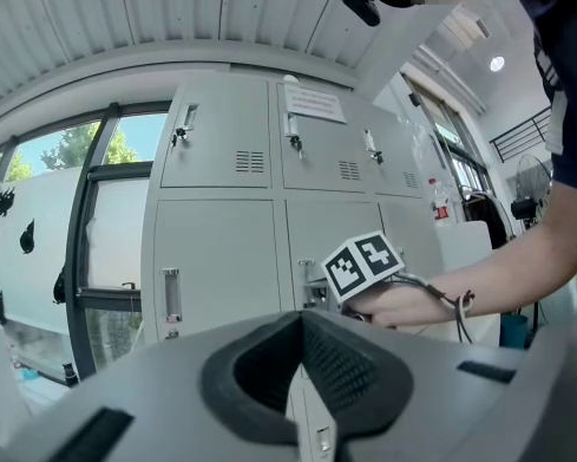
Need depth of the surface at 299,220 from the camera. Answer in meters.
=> I'd estimate 0.419 m.
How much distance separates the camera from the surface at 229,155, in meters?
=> Somewhere near 0.412 m.
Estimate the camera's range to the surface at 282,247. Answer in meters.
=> The depth is 0.395 m.
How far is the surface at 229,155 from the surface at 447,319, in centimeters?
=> Straight line: 52.4 cm.
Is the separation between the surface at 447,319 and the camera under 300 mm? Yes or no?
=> yes
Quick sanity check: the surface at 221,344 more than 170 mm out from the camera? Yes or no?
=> no
